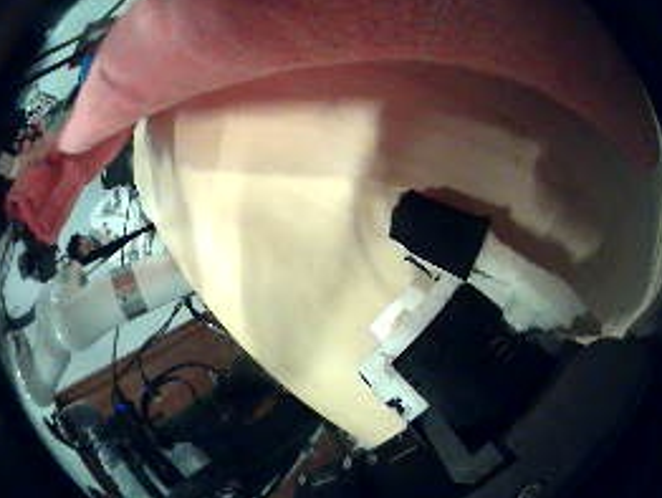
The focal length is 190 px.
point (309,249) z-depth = 9.3 centimetres
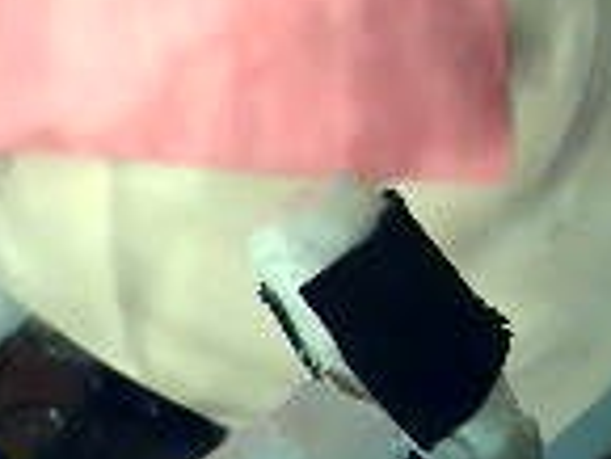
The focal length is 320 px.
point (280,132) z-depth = 15.9 centimetres
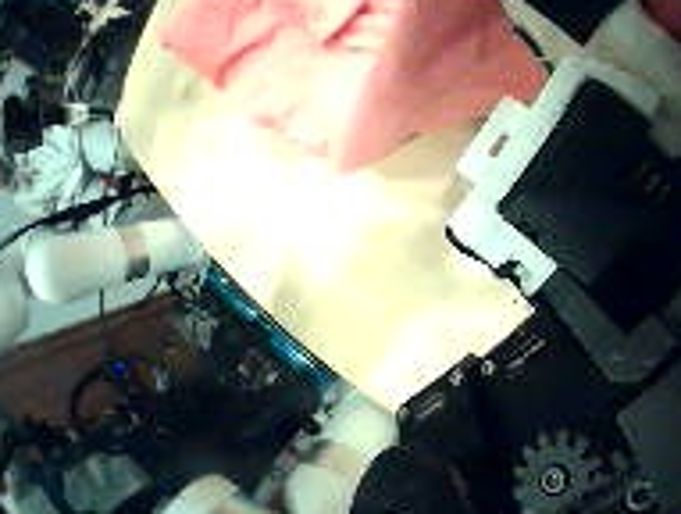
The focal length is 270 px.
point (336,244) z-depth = 32.3 centimetres
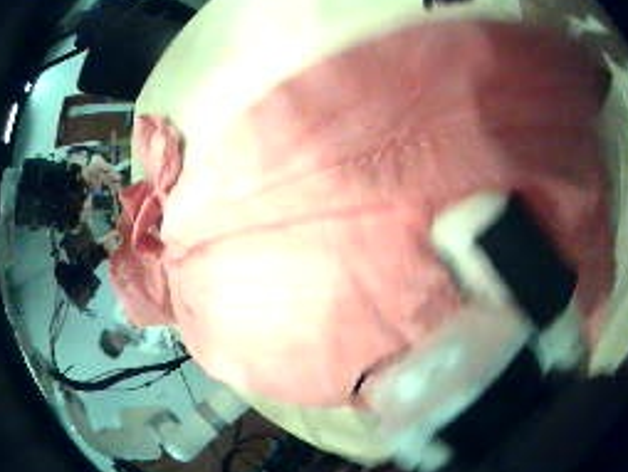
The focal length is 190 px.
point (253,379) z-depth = 23.0 centimetres
